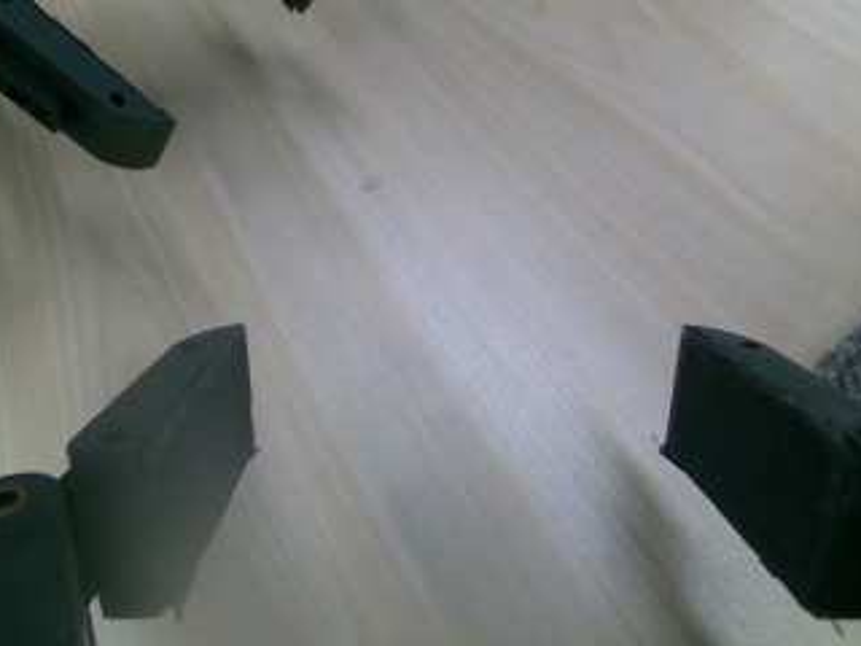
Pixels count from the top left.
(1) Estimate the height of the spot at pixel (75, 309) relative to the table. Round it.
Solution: Around 0 cm.
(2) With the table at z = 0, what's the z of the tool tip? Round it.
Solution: Around 3 cm.
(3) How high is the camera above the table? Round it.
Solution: Around 13 cm.
